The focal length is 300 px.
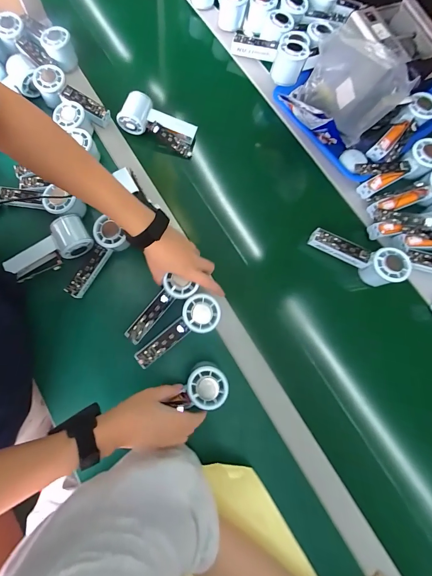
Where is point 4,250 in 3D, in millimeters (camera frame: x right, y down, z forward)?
(-391, -74, 482)

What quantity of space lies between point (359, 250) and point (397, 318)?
1647mm

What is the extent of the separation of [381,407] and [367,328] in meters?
0.447

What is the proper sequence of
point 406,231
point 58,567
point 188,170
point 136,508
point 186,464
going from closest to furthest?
point 58,567 → point 136,508 → point 186,464 → point 406,231 → point 188,170

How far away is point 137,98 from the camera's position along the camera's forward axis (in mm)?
492

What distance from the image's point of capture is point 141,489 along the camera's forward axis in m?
0.358

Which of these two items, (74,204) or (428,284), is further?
(428,284)

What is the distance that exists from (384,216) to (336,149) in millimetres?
153

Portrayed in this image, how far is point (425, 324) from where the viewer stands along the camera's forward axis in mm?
1889

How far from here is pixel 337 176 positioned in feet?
1.975

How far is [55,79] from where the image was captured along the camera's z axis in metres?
0.452

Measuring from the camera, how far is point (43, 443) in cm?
33.4

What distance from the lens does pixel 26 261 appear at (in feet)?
1.503

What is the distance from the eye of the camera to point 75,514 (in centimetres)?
28.9

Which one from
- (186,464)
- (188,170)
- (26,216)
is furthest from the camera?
(188,170)

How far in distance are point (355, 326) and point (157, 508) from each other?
6.362ft

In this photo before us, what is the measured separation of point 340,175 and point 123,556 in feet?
2.090

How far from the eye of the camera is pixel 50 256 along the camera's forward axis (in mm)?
467

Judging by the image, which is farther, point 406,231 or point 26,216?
point 406,231

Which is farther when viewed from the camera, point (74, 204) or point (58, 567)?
point (74, 204)

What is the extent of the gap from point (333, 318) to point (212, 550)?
1.889 metres

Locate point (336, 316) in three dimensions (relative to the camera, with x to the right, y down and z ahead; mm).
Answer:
(751, 133, 2159)

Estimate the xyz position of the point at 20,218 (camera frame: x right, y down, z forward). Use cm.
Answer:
(-37.1, -13.5, 48.8)
